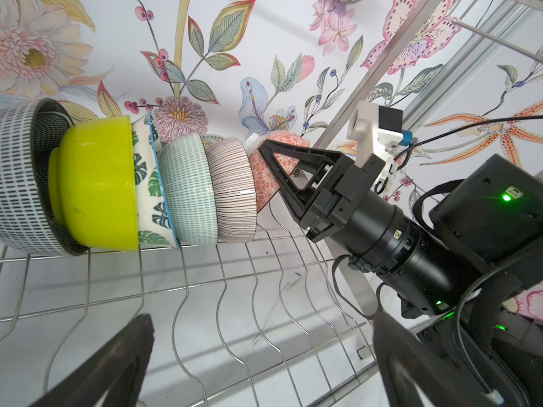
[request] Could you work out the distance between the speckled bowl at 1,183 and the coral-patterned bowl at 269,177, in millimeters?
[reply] 186 mm.
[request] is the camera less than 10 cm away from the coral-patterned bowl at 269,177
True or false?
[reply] False.
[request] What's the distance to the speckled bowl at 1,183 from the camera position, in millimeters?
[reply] 123 mm.
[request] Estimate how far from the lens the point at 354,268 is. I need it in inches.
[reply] 8 in.
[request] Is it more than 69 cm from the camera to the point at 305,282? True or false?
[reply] False.
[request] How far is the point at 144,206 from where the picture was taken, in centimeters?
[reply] 16 cm.
